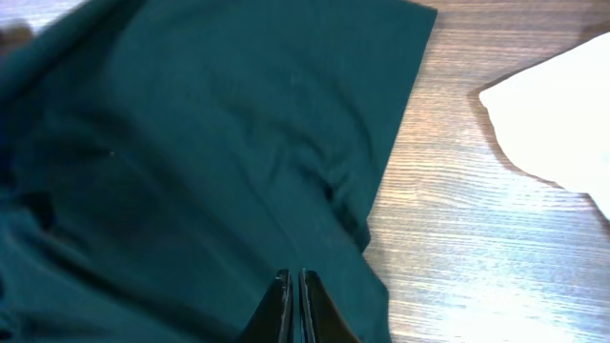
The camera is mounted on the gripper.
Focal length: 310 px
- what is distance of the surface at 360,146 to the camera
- 10.5 inches.
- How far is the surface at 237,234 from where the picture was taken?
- 11.3 inches.
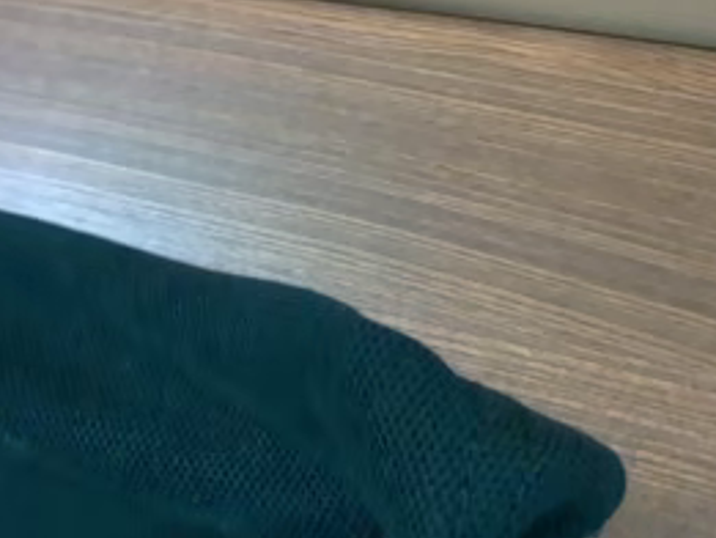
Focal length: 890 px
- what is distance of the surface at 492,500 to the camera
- 3.6 inches.
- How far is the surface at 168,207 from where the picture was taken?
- 15.5 inches.
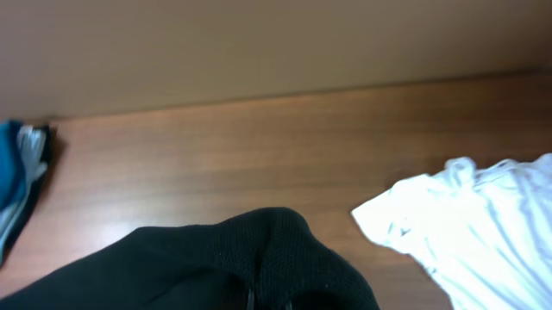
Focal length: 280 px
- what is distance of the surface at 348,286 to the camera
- 2.5 inches.
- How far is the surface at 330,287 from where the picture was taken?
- 2.8 inches.
